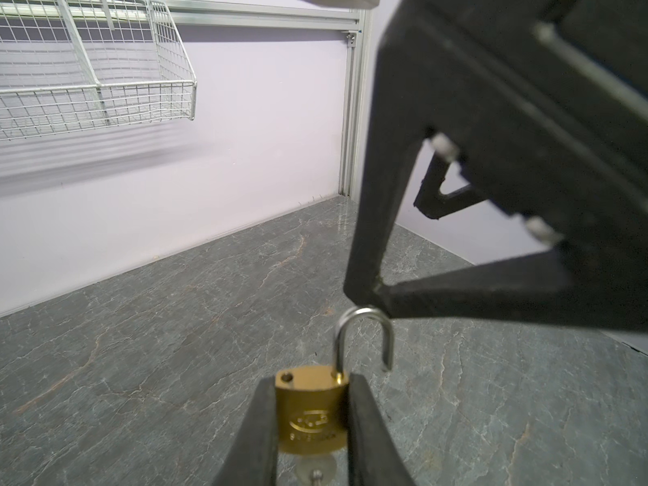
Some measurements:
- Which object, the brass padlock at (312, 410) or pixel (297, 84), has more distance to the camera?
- pixel (297, 84)
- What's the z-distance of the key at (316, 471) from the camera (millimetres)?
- 86 mm
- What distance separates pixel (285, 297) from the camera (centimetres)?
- 46.8 cm
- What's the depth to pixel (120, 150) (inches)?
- 17.9 in
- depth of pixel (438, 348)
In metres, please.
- 0.404 m
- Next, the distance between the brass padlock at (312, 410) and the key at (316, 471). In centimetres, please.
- 2.0 cm
